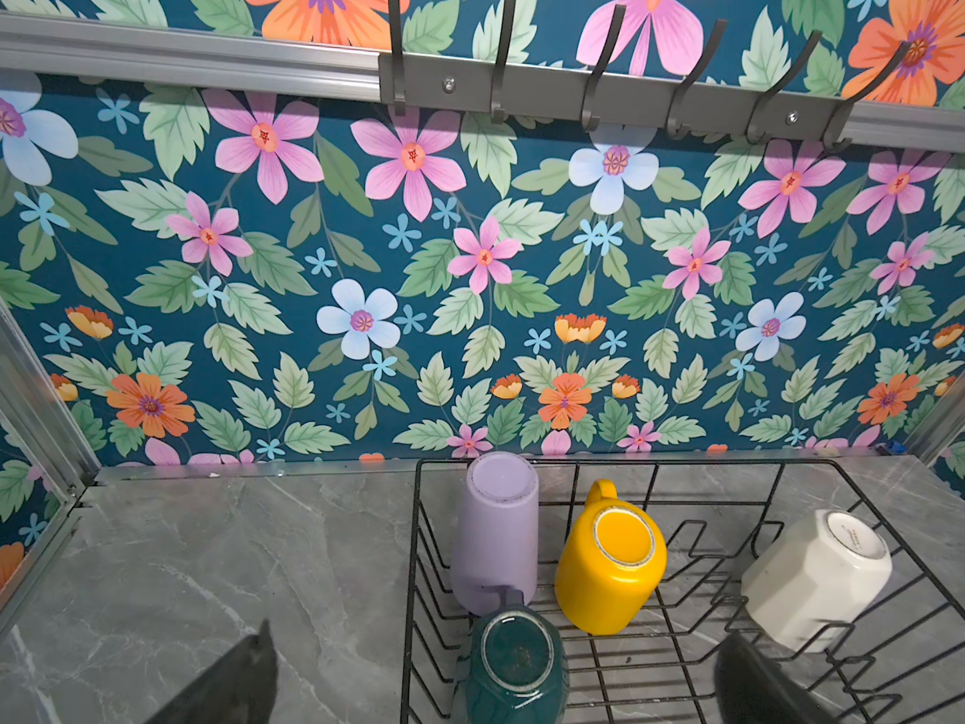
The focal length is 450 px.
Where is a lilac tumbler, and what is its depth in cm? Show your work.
Pixel: (497, 546)
Edge pixels: (459, 533), (537, 534)
Size in pixels = √((537 − 459)² + (534 − 533)²) = 78 px
Real size ≈ 6.5 cm
Distance from the camera = focal length × real size / size in pixels = 450 × 6.5 / 78 = 37.5 cm
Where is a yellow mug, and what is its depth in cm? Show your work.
Pixel: (612, 560)
Edge pixels: (581, 629), (638, 507)
Size in pixels = √((638 − 581)² + (629 − 507)²) = 135 px
Real size ≈ 11.6 cm
Distance from the camera = focal length × real size / size in pixels = 450 × 11.6 / 135 = 38.7 cm
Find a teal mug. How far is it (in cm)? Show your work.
Pixel: (510, 672)
Edge pixels: (456, 682), (566, 694)
Size in pixels = √((566 − 456)² + (694 − 682)²) = 111 px
Real size ≈ 7.0 cm
Distance from the camera = focal length × real size / size in pixels = 450 × 7.0 / 111 = 28.4 cm
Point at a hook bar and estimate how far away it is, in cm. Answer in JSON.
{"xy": [590, 118], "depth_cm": 35.4}
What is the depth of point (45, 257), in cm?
41.5
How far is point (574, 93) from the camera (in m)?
0.355
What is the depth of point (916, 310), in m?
0.571
